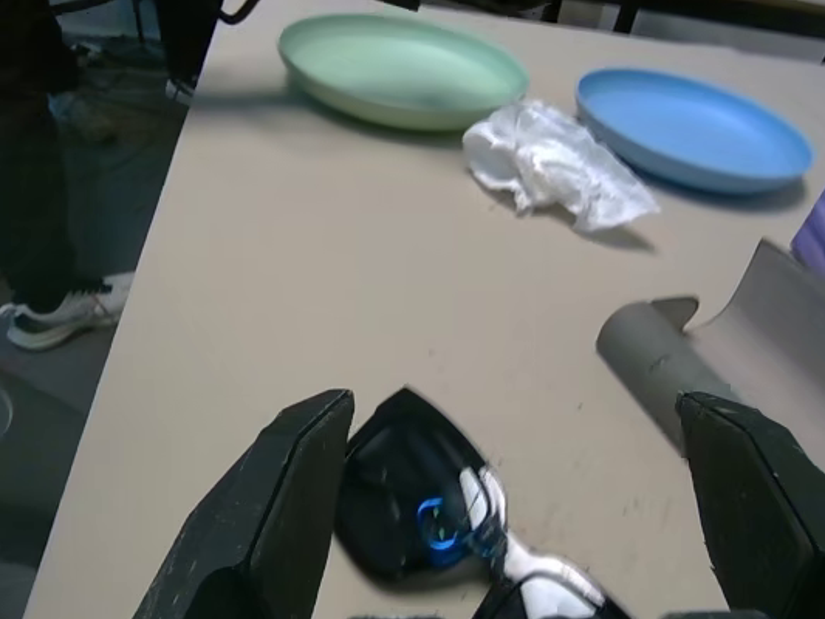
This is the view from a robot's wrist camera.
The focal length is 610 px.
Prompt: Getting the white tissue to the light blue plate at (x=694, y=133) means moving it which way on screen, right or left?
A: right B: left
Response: A: right

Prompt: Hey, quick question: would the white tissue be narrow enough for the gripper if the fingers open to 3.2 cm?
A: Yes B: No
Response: B: No

